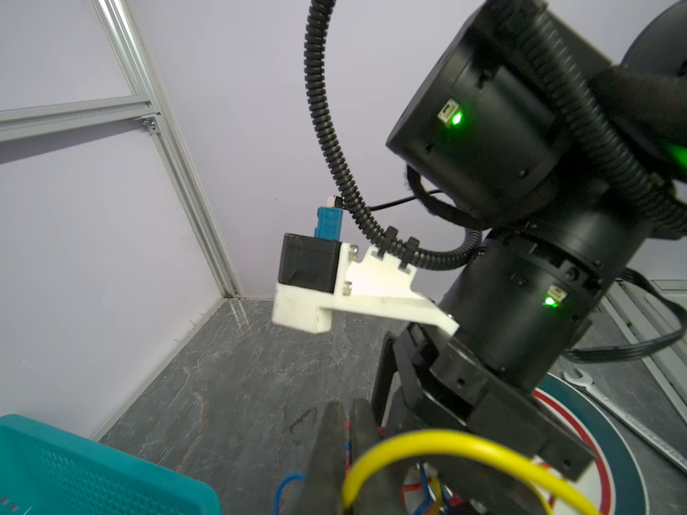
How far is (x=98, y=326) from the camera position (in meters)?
0.458

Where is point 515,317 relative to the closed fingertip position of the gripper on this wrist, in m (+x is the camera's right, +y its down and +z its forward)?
(0.074, -0.026, 0.028)

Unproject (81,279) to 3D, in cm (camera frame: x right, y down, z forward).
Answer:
(-40.0, 3.1, 43.8)

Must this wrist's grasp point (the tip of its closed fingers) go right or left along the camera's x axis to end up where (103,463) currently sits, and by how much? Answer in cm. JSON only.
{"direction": "left", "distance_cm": 21.9}

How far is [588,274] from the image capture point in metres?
0.119

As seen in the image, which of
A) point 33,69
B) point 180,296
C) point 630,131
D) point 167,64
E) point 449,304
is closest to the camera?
point 630,131

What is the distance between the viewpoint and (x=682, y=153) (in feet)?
0.317

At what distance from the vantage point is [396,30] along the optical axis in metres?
0.400

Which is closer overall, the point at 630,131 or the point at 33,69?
the point at 630,131

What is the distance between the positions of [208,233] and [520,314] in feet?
2.110

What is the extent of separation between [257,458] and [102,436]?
0.845 ft

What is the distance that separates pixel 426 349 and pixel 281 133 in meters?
0.477

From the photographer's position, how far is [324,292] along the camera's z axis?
0.460 feet

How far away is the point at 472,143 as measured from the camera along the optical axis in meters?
0.111

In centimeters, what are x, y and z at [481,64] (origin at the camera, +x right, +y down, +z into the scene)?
(4.9, -6.4, 10.2)

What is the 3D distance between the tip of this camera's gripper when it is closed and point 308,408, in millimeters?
335

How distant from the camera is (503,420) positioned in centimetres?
10.4

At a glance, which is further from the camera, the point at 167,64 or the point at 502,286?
the point at 167,64

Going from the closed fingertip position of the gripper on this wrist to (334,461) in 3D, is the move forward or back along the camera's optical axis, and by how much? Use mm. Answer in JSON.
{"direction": "back", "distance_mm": 26}

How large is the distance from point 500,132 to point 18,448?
0.542 metres

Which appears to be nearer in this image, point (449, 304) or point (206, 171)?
point (449, 304)

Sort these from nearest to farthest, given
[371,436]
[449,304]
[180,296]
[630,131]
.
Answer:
[371,436] → [630,131] → [449,304] → [180,296]

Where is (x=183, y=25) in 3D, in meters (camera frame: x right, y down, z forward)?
(-0.264, -0.358, 0.470)

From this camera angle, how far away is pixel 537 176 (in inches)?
4.37

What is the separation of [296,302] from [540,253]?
0.364ft

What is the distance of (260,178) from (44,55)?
1.064 ft

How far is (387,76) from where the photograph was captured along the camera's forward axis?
42.8cm
